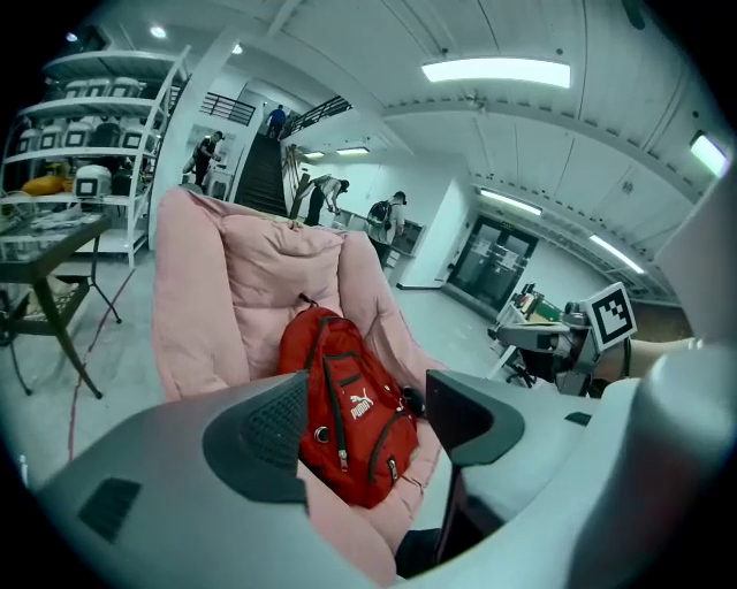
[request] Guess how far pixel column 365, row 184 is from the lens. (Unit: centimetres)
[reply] 396.3
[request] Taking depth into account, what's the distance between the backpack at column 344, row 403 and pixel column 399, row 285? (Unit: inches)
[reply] 129.2
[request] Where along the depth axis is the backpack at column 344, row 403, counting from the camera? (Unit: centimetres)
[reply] 33.5
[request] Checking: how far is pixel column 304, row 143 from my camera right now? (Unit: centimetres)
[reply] 450.3
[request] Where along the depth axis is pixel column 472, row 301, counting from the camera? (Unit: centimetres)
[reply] 470.5
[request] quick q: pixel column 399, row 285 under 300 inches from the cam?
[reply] Yep
